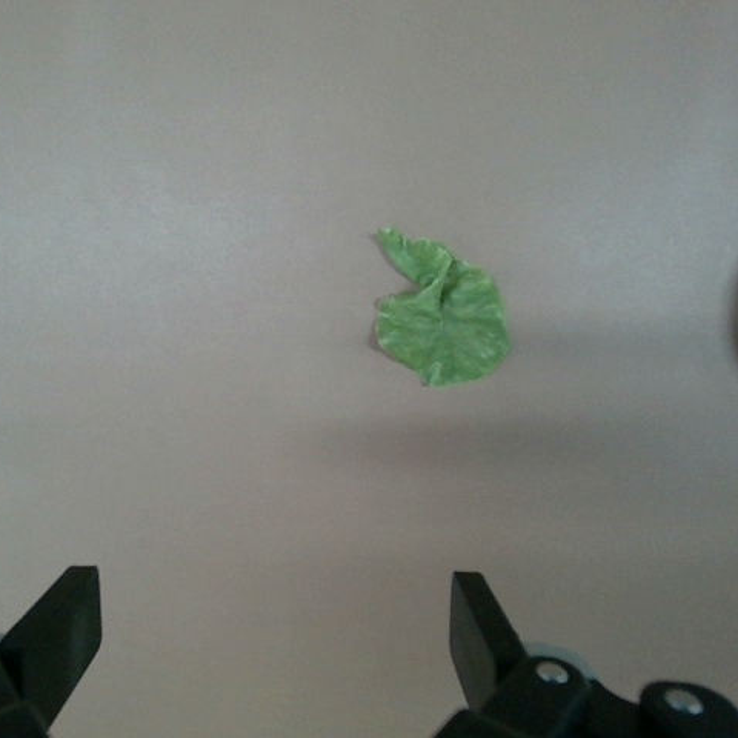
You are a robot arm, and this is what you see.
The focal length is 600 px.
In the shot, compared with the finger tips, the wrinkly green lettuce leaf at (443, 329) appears higher.
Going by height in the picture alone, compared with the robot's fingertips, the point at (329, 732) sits lower.
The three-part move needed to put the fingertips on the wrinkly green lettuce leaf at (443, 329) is 120 mm to the right, 71 mm up and 351 mm forward.
